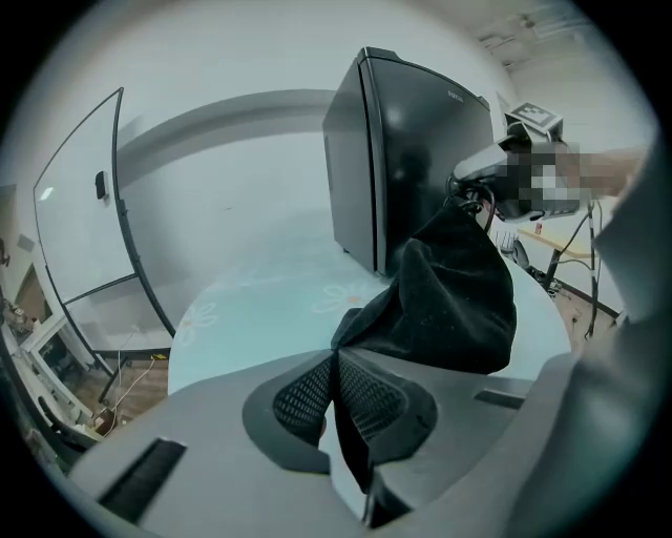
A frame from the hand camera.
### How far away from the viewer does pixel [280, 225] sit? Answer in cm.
about 78.3 centimetres

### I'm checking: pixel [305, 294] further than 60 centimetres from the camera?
no

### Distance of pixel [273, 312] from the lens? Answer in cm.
about 29.2 centimetres

